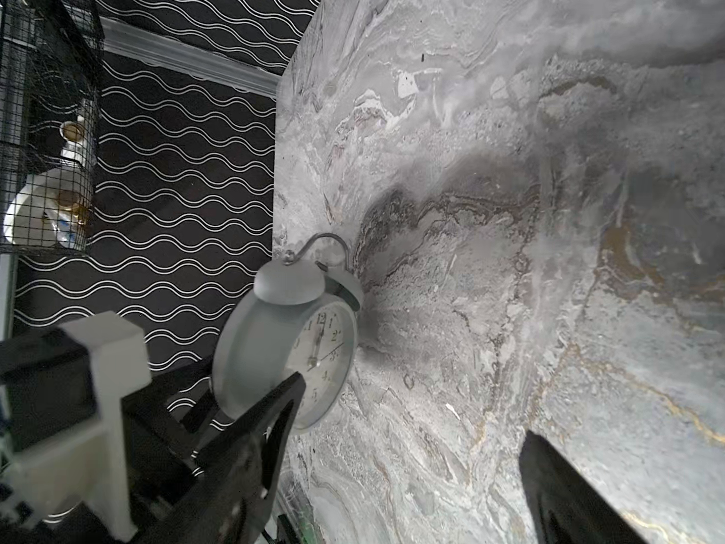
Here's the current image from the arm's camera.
- I'd like the distance from the camera to the spot at (413, 505). I need it in centimetres.
- 26.3 centimetres.
- What distance is the spot at (100, 360) from the camera at? I need it in centimetres.
- 17.2 centimetres.
- distance the spot at (413, 505) and the spot at (366, 534)
I need it in centimetres.
- 9.7 centimetres.
- What's the camera depth reading for the spot at (591, 351)? I need it in centimetres.
- 14.8 centimetres.
- How much more distant from the viewpoint is the spot at (449, 160) than the spot at (524, 523)? I need it in centimetres.
- 6.0 centimetres.
- Need to know how much deeper the spot at (366, 534) is than the spot at (430, 396). I need it in centimetres.
- 7.8 centimetres.
- I'd like to know the distance between the spot at (524, 523) and the spot at (100, 360). I need it in centimetres.
- 22.7 centimetres.
